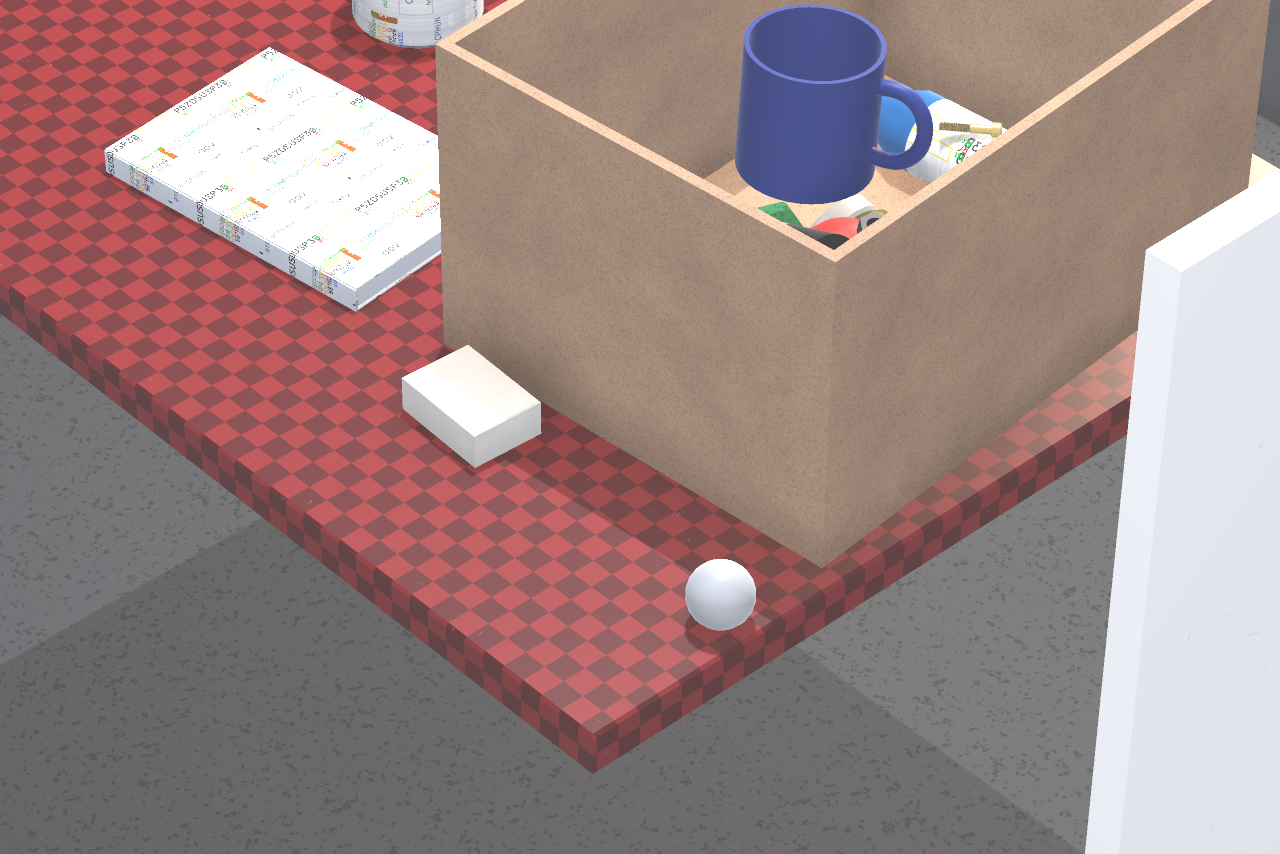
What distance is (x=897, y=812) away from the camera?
3.360 m

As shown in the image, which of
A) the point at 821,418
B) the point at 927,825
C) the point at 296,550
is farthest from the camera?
the point at 296,550

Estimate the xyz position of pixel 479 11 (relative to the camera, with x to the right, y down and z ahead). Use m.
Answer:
(-0.106, -0.274, 2.899)

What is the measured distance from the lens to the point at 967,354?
8.253 ft

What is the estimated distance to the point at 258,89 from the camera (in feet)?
9.260

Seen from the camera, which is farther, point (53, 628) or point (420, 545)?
point (53, 628)

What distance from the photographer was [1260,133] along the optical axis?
4038mm

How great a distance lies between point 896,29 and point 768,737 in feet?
2.538

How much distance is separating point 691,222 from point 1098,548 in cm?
123.7

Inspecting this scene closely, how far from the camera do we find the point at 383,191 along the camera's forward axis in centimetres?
274.0

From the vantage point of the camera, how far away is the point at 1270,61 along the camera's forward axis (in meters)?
4.012

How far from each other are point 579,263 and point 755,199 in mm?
270

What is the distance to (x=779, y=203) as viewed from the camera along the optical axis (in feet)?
8.861

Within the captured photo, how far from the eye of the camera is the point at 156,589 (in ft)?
11.647

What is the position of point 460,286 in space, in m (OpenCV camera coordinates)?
(-0.107, -0.083, 2.611)

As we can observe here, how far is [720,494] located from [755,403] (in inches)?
3.36

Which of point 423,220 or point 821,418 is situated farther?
point 423,220
